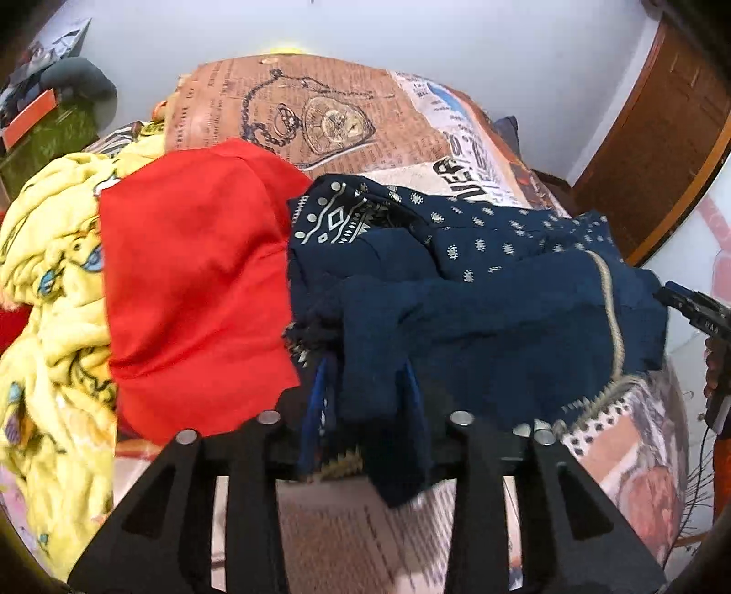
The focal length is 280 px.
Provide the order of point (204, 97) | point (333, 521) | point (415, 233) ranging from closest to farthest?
point (333, 521) → point (415, 233) → point (204, 97)

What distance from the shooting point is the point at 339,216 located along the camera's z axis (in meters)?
0.24

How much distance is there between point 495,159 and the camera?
433mm

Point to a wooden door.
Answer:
(658, 137)

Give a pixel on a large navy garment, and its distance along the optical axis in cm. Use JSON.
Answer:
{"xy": [480, 293], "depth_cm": 15.0}

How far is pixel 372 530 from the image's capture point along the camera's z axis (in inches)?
4.81

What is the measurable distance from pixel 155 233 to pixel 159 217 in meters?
0.01

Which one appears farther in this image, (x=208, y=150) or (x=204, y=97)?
(x=204, y=97)

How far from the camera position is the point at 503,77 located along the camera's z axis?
1.01 meters

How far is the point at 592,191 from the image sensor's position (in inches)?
57.60

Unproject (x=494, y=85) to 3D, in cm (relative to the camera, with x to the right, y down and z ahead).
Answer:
(67.5, -110.1, 105.7)

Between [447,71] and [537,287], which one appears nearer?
[537,287]

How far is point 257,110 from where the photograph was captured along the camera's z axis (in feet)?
1.03

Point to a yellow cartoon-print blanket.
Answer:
[50, 293]

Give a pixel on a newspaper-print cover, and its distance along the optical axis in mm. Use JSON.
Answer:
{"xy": [329, 119], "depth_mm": 381}

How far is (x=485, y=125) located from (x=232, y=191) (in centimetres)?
56.0

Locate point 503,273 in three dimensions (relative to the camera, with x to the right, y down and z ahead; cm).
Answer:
(8.6, -1.3, 16.1)

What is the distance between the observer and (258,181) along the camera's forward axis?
0.23 metres

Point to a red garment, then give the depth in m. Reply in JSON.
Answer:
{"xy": [192, 274], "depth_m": 0.180}

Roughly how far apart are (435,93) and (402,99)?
82 millimetres

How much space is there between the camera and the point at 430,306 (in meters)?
0.14

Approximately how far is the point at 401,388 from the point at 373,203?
0.549ft
